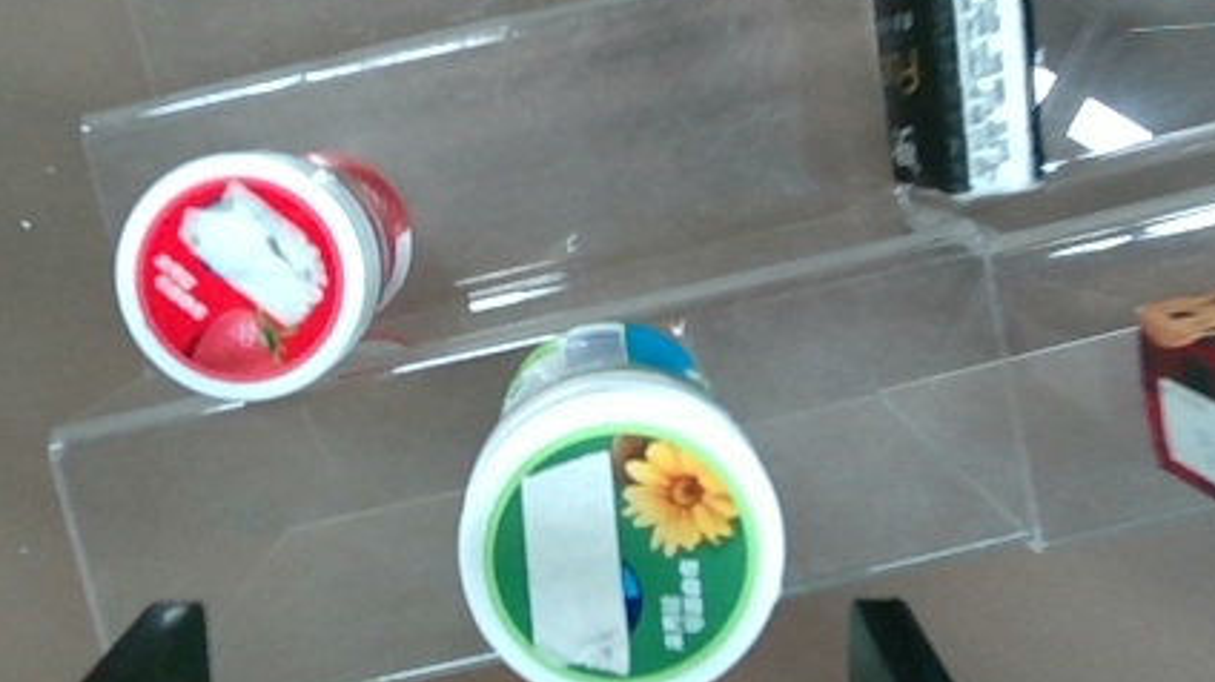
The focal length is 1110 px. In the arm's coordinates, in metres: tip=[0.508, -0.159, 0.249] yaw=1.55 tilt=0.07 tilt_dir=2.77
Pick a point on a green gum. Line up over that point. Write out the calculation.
Green gum: pixel (620, 528)
Going straight down, the gripper lands at: (542, 545)
Gap right in the image ≈ 0.013 m
Gap up in the image ≈ 0.003 m
Image right, in the arm's axes = (cos(yaw), sin(yaw)) = (cos(1.55), sin(1.55)) = (0.021, 1.000)
Image up, in the arm's axes = (-sin(yaw), cos(yaw)) = (-1.000, 0.021)
Move = gap right × image right + gap up × image up = 0.013 × (0.021, 1.000) + 0.003 × (-1.000, 0.021) = (-0.003, 0.013) m
New position = tip + move = (0.508, -0.159) + (-0.003, 0.013) = (0.505, -0.146) m
Distance to move = √((-0.003)² + 0.013²) = 0.013 m
Lined up already (within 0.02 m)? 0.013 < 0.02, so yes
